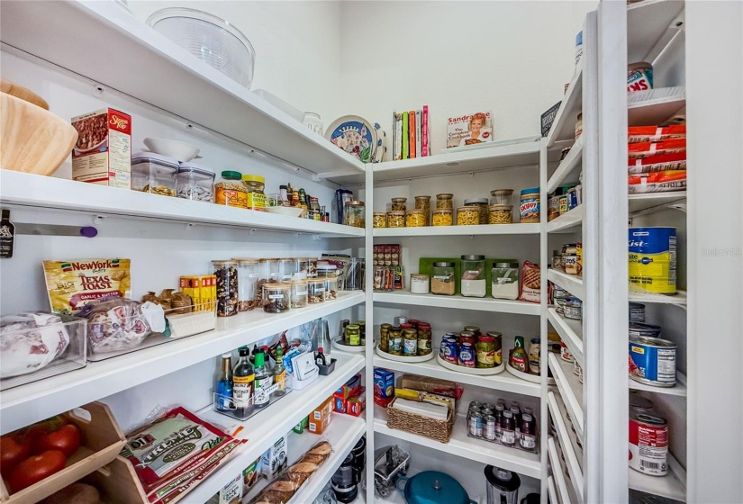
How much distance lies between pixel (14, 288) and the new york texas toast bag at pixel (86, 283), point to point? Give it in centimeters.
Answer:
about 9.1 cm
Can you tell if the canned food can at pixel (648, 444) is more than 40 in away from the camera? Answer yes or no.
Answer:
no
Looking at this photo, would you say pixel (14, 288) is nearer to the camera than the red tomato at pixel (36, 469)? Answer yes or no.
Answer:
no
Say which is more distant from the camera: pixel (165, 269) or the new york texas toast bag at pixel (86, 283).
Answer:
pixel (165, 269)
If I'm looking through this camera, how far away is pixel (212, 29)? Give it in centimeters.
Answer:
about 68.1 cm
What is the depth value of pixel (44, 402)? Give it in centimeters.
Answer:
about 42.3 cm
